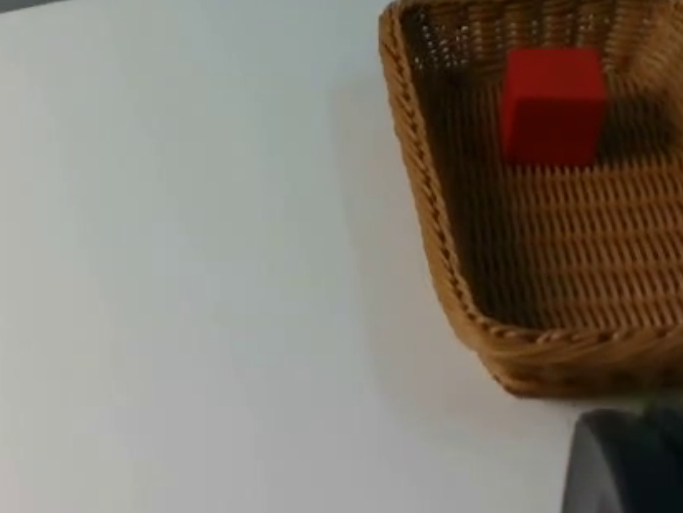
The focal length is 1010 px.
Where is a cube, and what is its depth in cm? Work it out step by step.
Pixel: (551, 106)
Endpoints: (553, 48), (553, 166)
Apparent span = 166 − 48 = 118 px
Actual span ≈ 7.0 cm
Distance = focal length × actual span / apparent span = 1010 × 7.0 / 118 = 59.9 cm
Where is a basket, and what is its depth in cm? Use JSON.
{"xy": [442, 202], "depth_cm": 51.8}
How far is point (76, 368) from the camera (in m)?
0.532
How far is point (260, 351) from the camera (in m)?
0.531
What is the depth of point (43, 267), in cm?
58.8
